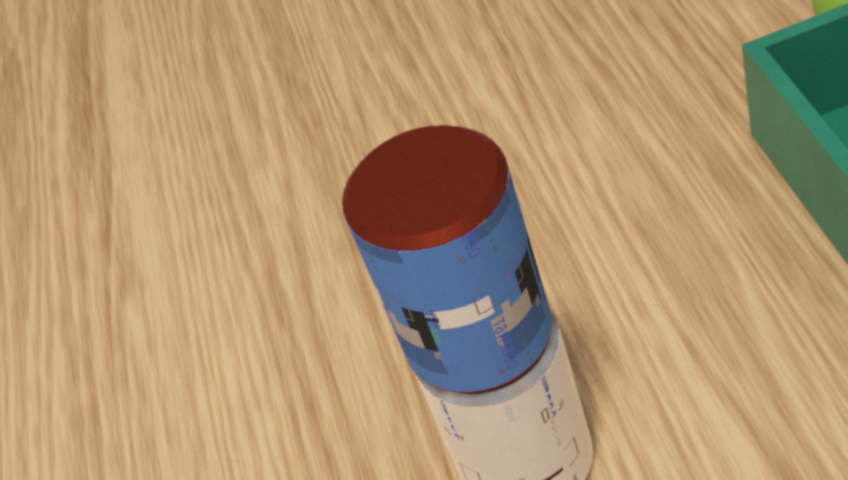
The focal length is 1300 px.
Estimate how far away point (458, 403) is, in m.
0.614
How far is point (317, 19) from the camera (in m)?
1.039
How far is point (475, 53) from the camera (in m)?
0.959
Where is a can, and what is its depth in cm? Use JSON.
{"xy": [450, 256], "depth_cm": 53.9}
